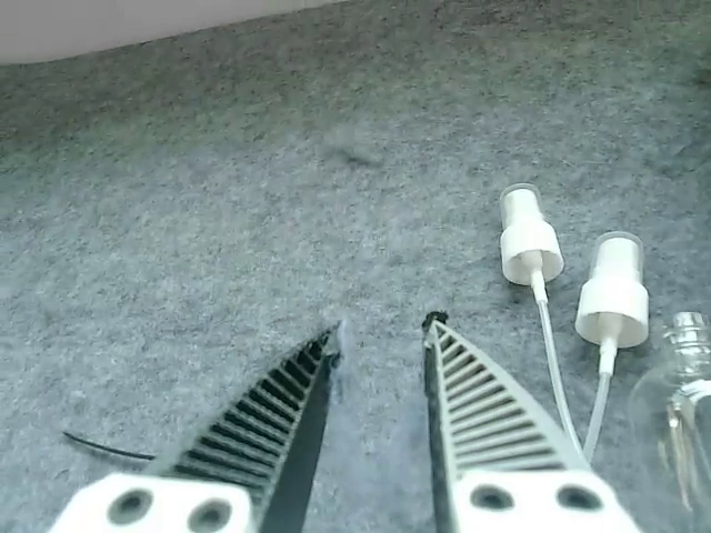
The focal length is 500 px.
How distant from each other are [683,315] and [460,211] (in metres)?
0.099

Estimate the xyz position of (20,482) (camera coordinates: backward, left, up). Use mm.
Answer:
(-207, 139, -90)

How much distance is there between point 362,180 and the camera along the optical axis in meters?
0.266

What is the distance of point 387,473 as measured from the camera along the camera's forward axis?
17.5 cm

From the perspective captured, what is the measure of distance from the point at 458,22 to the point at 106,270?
0.268 metres

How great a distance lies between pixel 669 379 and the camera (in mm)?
172

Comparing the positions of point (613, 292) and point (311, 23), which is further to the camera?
point (311, 23)

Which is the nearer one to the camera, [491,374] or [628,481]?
[491,374]

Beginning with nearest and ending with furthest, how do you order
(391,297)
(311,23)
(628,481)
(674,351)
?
(628,481) → (674,351) → (391,297) → (311,23)

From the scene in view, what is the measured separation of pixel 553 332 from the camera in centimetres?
19.1

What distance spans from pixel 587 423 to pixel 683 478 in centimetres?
3.0

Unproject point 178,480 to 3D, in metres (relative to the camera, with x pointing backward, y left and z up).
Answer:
(-0.082, 0.029, -0.035)

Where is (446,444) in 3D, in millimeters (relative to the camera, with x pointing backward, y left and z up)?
(-95, -17, -34)

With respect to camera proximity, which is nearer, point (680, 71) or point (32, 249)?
point (680, 71)

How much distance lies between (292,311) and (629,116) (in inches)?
7.48

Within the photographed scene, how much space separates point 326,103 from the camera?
315mm

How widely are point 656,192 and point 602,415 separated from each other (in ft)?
0.348

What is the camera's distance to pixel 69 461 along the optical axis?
0.208 meters

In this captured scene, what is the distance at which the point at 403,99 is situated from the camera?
0.981 ft

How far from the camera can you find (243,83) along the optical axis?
352 millimetres

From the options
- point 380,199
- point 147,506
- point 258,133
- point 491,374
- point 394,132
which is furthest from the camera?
point 258,133

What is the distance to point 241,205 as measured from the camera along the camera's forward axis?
0.909 feet

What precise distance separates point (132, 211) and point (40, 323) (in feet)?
0.259
